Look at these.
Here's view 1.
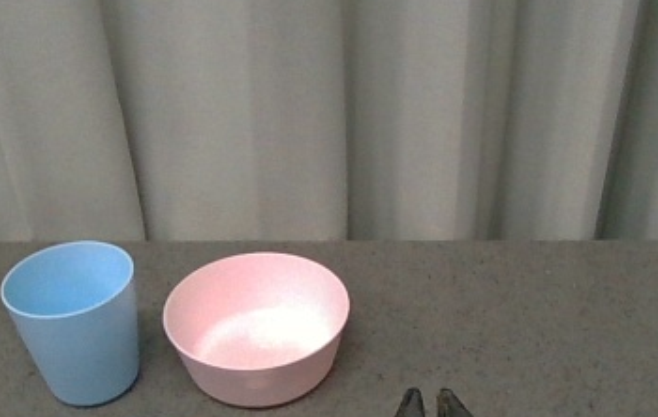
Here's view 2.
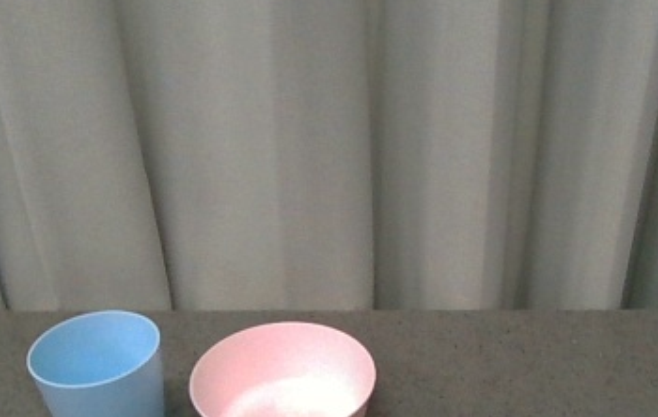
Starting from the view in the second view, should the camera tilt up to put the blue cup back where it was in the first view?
No
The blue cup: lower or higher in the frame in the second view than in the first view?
Lower
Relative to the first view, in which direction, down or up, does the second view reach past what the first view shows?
Up
